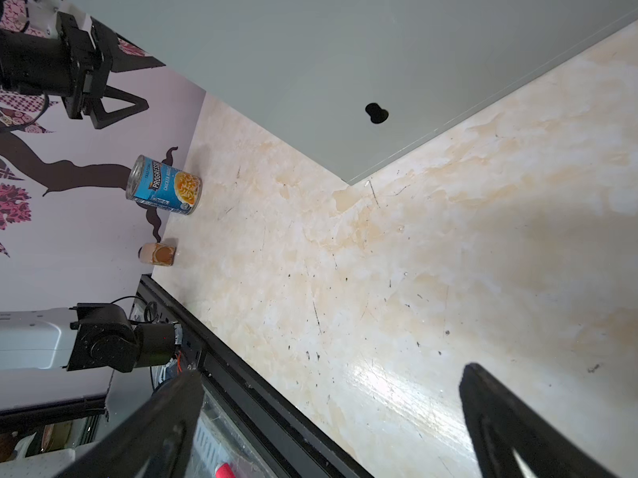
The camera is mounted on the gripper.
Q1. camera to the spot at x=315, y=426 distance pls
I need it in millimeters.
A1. It's 276 mm away.

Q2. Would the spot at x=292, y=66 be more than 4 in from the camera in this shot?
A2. Yes.

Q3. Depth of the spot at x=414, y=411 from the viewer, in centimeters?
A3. That's 21.2 cm.

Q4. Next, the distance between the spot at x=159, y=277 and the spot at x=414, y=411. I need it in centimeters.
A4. 61.0 cm or so.

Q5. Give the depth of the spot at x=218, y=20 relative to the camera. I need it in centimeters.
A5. That's 14.1 cm.

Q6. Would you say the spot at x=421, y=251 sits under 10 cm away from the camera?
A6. No.

